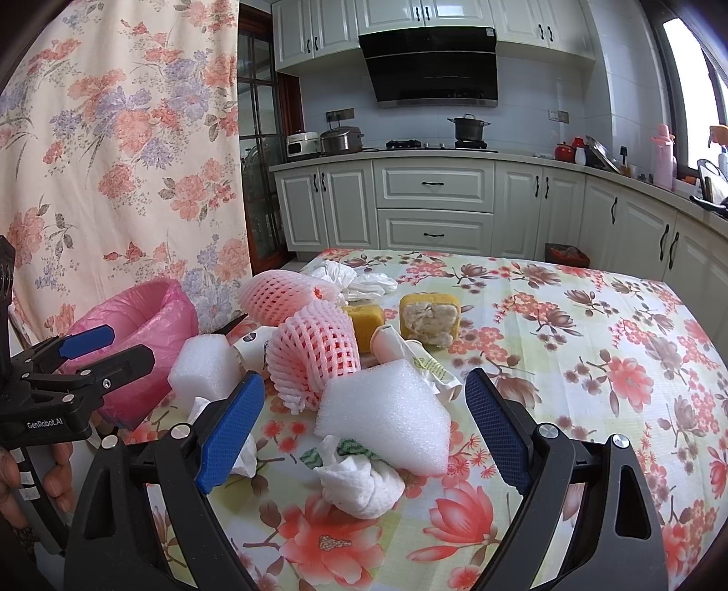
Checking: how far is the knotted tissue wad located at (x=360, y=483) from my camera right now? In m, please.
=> 0.14m
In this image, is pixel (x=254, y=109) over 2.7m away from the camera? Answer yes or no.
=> No
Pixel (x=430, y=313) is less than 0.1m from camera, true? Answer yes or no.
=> No
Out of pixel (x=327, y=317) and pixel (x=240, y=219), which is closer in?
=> Pixel (x=327, y=317)
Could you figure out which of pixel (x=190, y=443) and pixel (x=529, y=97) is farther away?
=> Pixel (x=529, y=97)
